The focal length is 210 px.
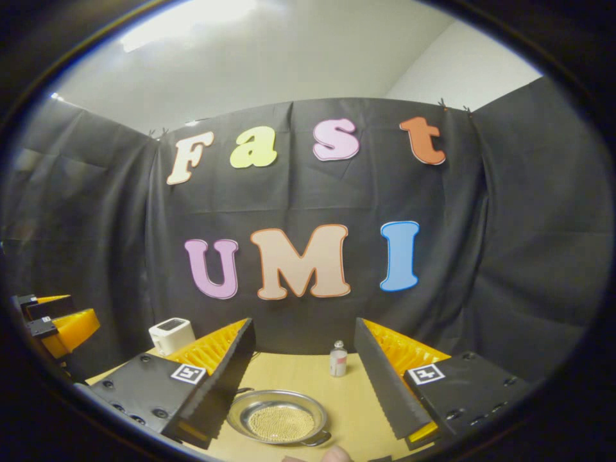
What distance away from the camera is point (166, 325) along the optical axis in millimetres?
626

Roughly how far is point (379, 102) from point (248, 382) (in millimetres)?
1508

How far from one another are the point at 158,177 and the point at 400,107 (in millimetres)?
1310

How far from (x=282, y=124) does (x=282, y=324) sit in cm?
99.9

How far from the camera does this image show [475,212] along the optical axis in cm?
74.5

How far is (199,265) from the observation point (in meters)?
0.778

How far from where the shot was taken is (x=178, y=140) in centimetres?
84.1

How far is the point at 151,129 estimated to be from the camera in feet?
2.657

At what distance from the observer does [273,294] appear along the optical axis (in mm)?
761

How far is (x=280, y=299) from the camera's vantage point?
763mm

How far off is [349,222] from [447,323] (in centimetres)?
72.5

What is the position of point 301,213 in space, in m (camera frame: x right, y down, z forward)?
(-0.026, -0.074, 0.789)

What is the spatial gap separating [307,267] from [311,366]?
459mm

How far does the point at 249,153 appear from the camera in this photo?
0.829m

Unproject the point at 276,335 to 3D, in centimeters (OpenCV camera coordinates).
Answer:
(-13.4, 49.5, 75.1)

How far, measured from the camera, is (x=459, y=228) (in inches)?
28.92

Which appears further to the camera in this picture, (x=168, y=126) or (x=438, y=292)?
(x=168, y=126)

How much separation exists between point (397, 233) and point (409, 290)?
0.907 ft

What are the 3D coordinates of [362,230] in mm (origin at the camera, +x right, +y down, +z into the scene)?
(208, -2, 770)
